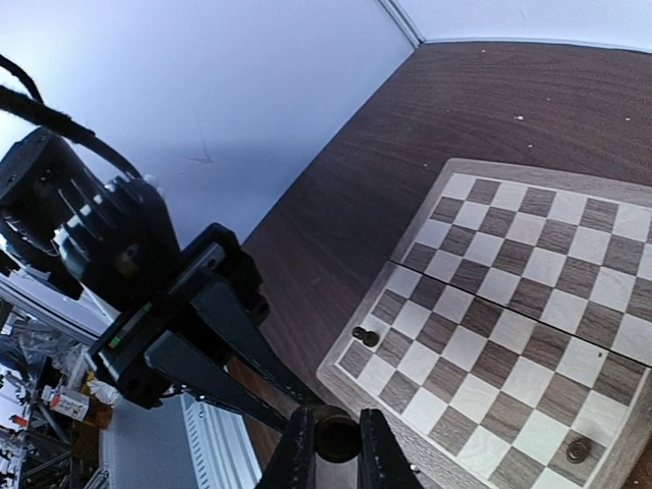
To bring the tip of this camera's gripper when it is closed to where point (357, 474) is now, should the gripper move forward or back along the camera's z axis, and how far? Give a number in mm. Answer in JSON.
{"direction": "back", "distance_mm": 31}

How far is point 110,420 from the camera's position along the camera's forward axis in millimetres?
697

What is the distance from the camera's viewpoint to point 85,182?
0.149 meters

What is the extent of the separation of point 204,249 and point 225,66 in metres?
0.538

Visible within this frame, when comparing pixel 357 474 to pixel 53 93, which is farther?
pixel 53 93

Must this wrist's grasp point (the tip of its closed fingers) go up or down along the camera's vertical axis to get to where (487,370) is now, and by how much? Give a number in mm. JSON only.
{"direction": "down", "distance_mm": 43}

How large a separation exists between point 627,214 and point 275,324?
43.4 centimetres

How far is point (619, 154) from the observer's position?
252 mm

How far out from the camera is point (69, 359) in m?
0.767

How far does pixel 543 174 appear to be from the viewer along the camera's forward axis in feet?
0.926

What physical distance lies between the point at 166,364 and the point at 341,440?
0.297 ft

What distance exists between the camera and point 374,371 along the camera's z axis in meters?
0.298

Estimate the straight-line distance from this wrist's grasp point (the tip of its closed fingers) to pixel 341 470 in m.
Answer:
0.029

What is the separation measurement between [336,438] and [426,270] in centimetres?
26.1

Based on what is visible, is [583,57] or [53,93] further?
[53,93]

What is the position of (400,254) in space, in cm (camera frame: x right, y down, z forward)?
(7.2, 1.3, 35.3)

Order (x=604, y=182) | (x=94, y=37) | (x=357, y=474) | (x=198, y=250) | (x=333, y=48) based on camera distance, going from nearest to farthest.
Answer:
(x=357, y=474) → (x=198, y=250) → (x=604, y=182) → (x=94, y=37) → (x=333, y=48)

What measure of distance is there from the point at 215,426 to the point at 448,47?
774mm

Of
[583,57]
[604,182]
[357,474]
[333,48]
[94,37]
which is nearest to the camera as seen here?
[357,474]

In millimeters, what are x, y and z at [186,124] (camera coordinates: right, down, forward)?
(-271, -220, 588)

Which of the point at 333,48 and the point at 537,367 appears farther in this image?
the point at 333,48

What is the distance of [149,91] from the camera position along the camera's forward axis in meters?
0.532

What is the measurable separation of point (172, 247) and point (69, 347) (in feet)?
3.437

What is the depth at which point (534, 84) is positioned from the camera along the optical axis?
380 mm

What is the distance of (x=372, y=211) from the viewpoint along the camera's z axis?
1.519 ft

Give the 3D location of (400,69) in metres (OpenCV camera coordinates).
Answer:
(0.146, -0.358, 0.651)

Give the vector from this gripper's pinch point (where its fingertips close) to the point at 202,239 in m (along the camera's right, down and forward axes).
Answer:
(-0.069, -0.055, 0.081)
